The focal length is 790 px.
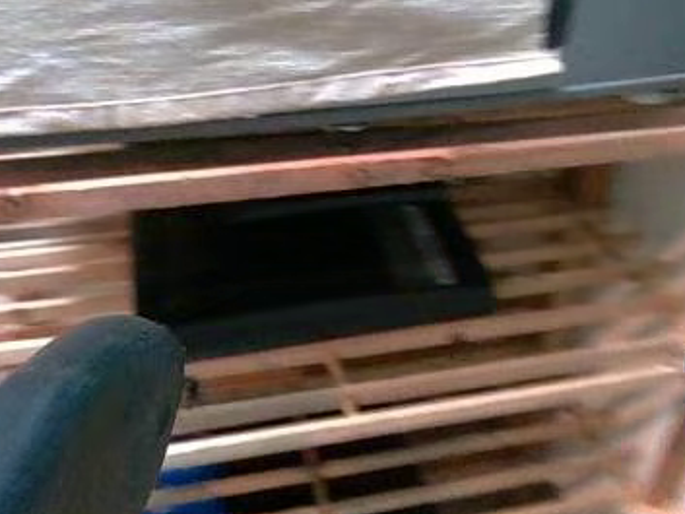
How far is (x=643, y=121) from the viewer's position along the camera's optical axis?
0.402m

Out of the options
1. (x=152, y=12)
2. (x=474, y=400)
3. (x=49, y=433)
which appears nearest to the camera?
(x=49, y=433)

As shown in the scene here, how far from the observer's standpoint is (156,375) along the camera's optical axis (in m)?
0.093

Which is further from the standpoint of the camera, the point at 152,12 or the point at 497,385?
the point at 497,385

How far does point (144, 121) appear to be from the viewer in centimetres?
33.9

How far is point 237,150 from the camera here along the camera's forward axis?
36.5cm

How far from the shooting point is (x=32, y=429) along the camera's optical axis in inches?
2.66

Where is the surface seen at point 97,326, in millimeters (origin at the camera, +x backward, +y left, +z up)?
(-89, 27, -8)

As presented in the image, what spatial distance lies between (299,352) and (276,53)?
242mm

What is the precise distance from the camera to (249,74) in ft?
1.102

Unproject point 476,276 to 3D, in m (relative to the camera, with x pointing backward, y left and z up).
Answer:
(-0.569, -0.098, -0.015)

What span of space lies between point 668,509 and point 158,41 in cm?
56.3

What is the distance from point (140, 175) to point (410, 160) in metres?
0.122

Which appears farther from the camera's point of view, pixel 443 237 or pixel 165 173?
pixel 443 237

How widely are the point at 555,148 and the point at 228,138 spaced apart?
158 mm

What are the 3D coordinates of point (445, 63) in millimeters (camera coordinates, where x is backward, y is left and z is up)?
(-352, -46, 86)

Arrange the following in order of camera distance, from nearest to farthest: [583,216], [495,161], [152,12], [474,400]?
[152,12]
[495,161]
[474,400]
[583,216]

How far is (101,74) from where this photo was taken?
0.325 meters

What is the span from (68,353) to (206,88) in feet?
0.885

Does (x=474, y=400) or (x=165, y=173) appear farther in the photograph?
(x=474, y=400)

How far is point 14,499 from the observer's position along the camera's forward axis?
0.201ft

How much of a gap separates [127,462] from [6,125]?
0.284 metres

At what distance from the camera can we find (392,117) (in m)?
0.364
